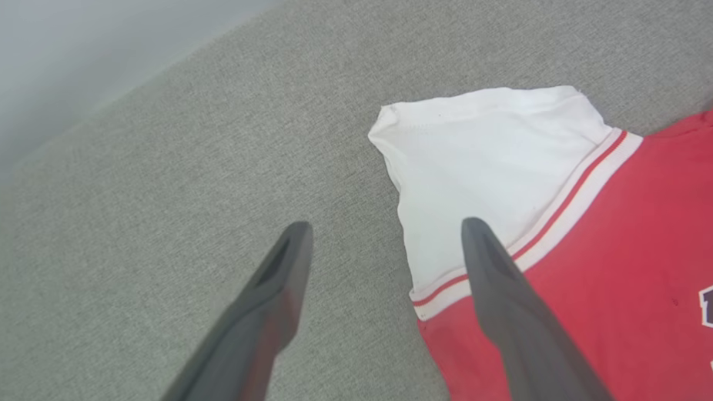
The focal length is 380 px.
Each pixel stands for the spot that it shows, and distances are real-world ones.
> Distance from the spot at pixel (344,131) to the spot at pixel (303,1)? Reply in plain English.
The segment joining the spot at pixel (303,1) and the spot at pixel (344,131) has a length of 0.116 m.
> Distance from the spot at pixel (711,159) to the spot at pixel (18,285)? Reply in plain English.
The segment joining the spot at pixel (18,285) and the spot at pixel (711,159) has a length of 0.466 m.
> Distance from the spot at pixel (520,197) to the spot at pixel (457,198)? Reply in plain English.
The segment joining the spot at pixel (457,198) and the spot at pixel (520,197) has a length of 0.038 m.
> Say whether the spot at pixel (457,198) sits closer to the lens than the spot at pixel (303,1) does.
yes
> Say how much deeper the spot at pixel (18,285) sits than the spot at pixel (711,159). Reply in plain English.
Taking the spot at pixel (711,159) as the reference, the spot at pixel (18,285) is farther away by 0.075 m.
